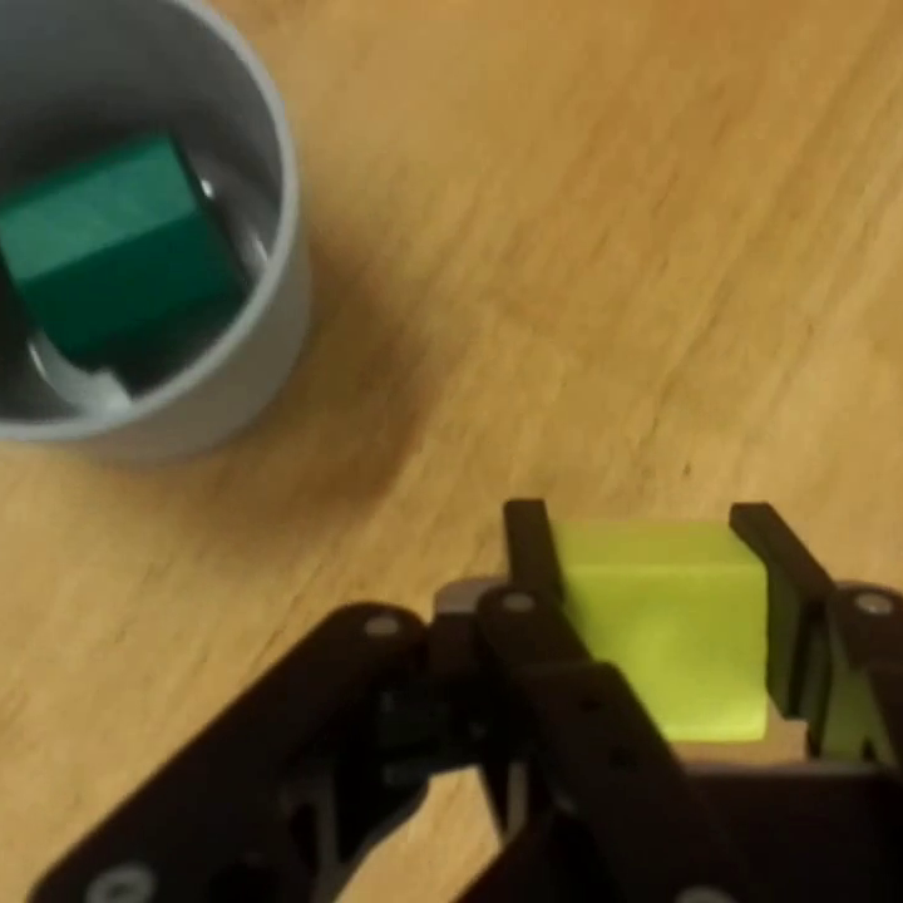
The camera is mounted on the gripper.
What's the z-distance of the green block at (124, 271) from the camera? Depth: 17.9cm.
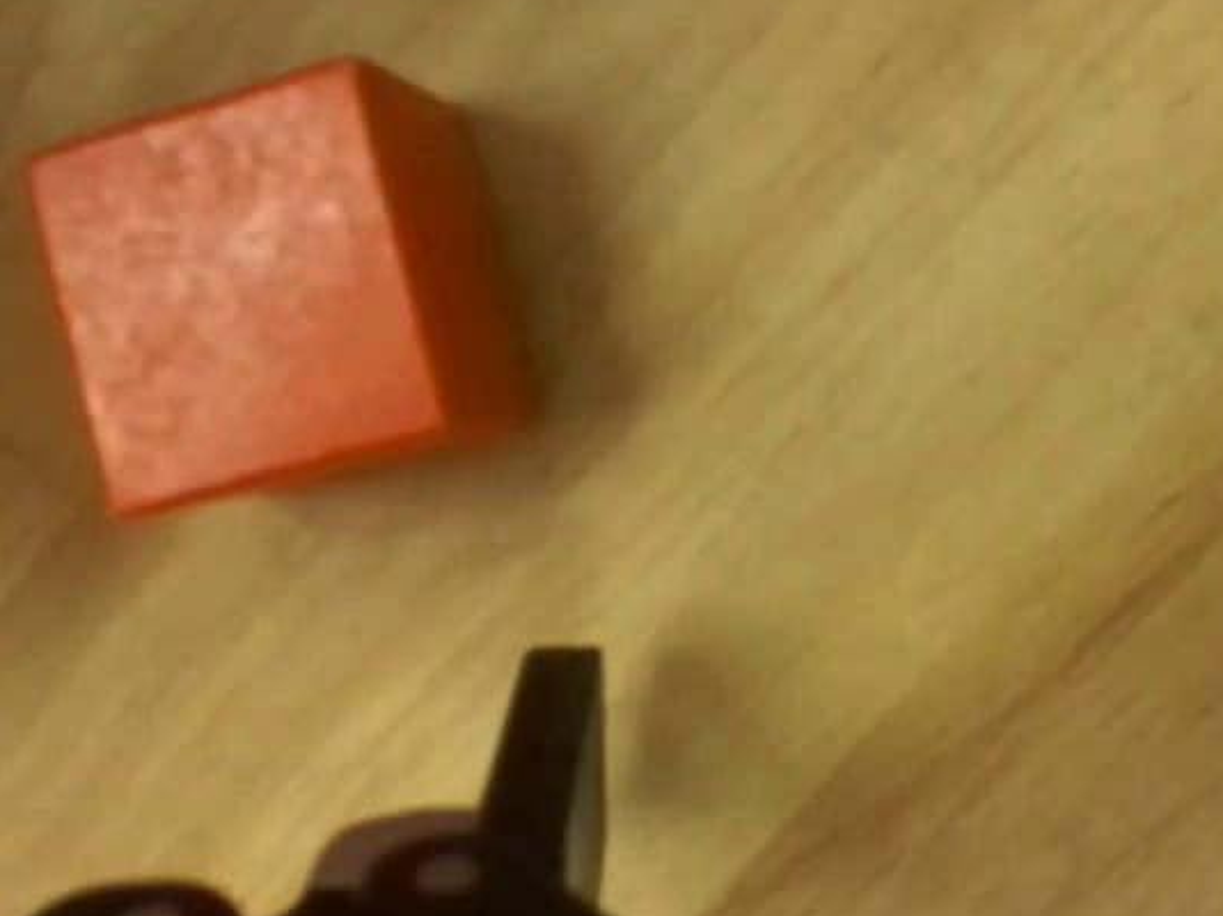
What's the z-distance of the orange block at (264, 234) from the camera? Depth: 13.9cm.
